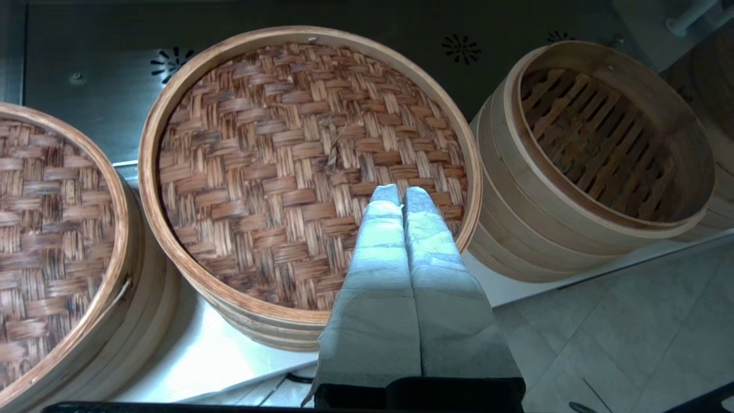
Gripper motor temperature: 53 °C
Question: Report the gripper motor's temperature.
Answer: 53 °C

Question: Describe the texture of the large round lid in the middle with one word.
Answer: woven

Question: Give the depth of the point at (608, 144) relative to the camera. Answer in cm.
Answer: 44.3 centimetres

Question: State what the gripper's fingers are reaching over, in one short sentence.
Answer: The gripper's fingers are over the woven lid of the middle steamer.

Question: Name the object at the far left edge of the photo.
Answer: a bamboo steamer with a lid

